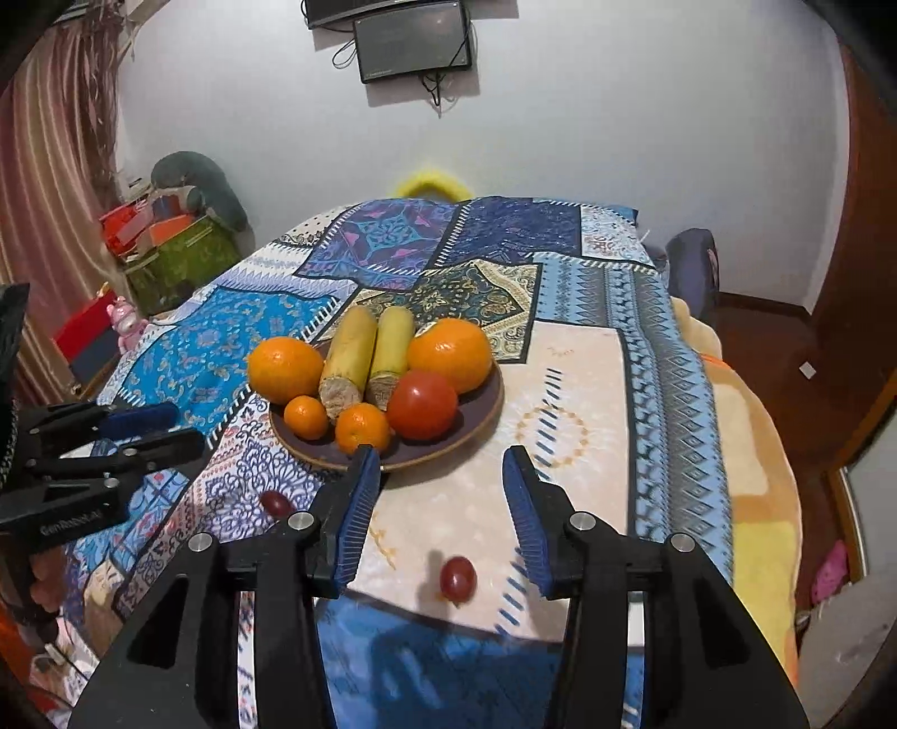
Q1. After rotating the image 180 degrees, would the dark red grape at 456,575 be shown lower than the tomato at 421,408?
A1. no

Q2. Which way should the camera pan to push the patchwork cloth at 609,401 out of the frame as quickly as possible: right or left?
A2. left

